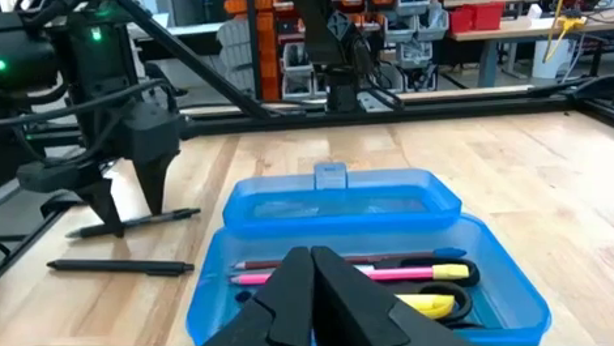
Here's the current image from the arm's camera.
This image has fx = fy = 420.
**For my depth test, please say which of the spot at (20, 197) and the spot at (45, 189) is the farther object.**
The spot at (20, 197).

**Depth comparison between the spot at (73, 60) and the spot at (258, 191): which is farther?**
The spot at (258, 191) is the more distant one.

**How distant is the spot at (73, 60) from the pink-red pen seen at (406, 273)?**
Roughly 31.9 cm.

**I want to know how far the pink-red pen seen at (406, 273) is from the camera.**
It's roughly 32.1 cm from the lens.

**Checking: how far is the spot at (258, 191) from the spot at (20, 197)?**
~244.5 cm

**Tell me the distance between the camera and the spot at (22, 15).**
31.9 cm, roughly.

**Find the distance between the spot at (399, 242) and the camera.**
That's 36.2 cm.

